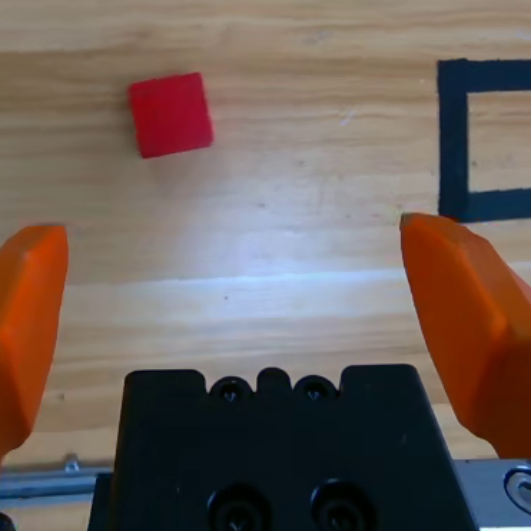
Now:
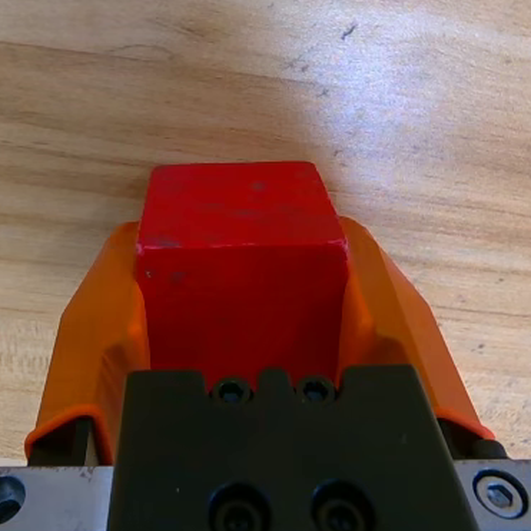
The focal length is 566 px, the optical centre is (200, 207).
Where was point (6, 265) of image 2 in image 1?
[72, 151]
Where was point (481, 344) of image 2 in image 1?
[300, 159]
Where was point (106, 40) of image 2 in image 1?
[110, 41]
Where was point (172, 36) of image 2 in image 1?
[135, 36]
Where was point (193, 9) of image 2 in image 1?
[142, 24]
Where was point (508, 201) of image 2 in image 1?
[285, 84]
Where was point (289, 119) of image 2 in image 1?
[186, 62]
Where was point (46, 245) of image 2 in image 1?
[91, 137]
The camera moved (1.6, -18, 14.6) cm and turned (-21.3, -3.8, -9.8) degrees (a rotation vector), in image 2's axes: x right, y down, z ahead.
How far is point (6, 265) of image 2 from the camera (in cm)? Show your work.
In image 1: (72, 151)
Lens distortion: small
With the camera's turn undone = (72, 151) rotated by (21.3, 3.8, 9.8) degrees = (130, -99)
Shift in y = -99 - 265 = -364 px
Pixels from centre = -99 - 207 = -306 px
Depth = (focal length * move down - pixels from centre * move ahead) / shift = (566 * (-18) - (-306) * 14.6) / (-364) = (-10188 - (-4467.6)) / (-364) = -5720.4 / (-364) = 15.7 cm
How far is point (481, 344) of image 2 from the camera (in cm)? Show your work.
In image 1: (300, 159)
Lens distortion: small
With the camera's turn undone = (300, 159) rotated by (21.3, 3.8, 9.8) degrees = (379, -48)
Shift in y = -48 - 344 = -392 px
Pixels from centre = -48 - 207 = -255 px
Depth = (focal length * move down - pixels from centre * move ahead) / shift = (566 * (-18) - (-255) * 14.6) / (-392) = (-10188 - (-3723)) / (-392) = -6465 / (-392) = 16.5 cm
